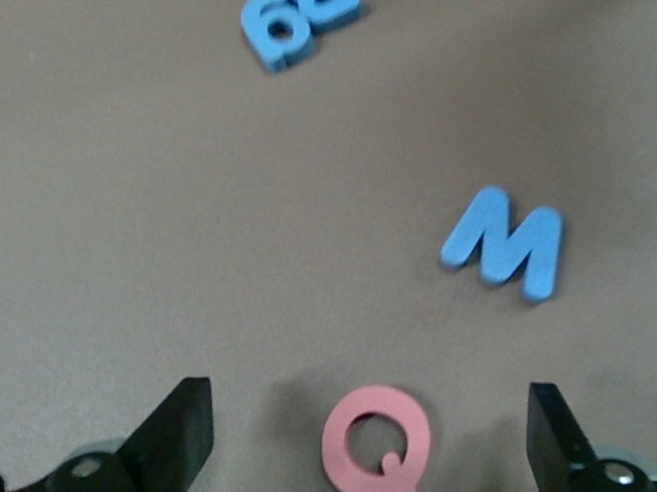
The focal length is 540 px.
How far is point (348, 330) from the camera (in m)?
0.176
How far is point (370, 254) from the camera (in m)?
0.186
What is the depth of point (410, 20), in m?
0.225
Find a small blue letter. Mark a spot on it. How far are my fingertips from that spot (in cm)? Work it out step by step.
Where the fingertips would meet: at (371, 408), depth: about 16.4 cm
Small blue letter: at (531, 248), depth: about 18.0 cm
Forward = object depth - fingertip depth = 18.0 - 16.4 = 1.6 cm
Right of the fingertips: about 5.3 cm
Down from the fingertips: about -4.8 cm
Distance = sqrt(forward^2 + right^2 + down^2) = sqrt(1.6^2 + 5.3^2 + (-4.8)^2) = 7.3 cm
